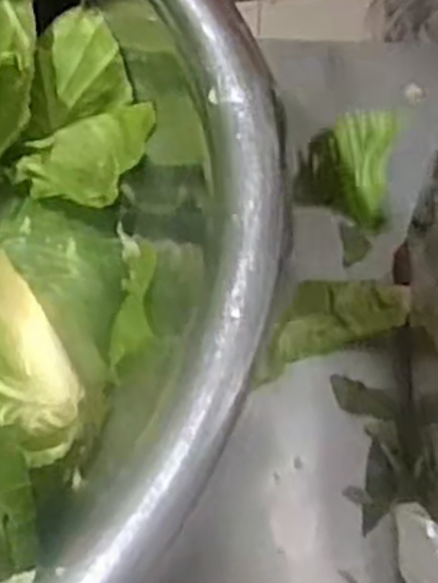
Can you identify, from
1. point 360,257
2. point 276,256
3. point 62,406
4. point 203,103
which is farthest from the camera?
point 360,257

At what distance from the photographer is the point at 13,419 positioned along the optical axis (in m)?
0.58

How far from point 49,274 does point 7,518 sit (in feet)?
0.56

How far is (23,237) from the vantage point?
633 millimetres

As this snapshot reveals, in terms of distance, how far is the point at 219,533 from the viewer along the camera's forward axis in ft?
2.07

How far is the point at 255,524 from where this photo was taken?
0.63 metres

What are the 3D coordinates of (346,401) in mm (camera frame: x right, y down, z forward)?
(81, 70, 657)

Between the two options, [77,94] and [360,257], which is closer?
[77,94]

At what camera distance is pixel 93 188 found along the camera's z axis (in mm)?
636

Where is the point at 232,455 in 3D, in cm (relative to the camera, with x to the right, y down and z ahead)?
(0.7, 10.4, 64.5)

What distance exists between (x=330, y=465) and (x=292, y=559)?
61 mm

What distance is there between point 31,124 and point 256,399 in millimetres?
235

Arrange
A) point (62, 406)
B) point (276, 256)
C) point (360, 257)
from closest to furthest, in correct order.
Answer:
point (276, 256) → point (62, 406) → point (360, 257)

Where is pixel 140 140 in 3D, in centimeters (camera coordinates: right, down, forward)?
(-5.2, -10.1, 64.2)

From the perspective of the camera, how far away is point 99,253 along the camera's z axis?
63.5cm

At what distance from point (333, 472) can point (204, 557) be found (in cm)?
9.6

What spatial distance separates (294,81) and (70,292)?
295mm

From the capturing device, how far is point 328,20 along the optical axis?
1797 mm

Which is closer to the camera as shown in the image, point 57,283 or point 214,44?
point 214,44

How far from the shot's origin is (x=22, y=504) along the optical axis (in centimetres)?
51.1

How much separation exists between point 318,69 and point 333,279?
0.658ft

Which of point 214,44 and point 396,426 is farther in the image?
point 396,426

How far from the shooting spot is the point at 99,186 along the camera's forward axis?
638mm
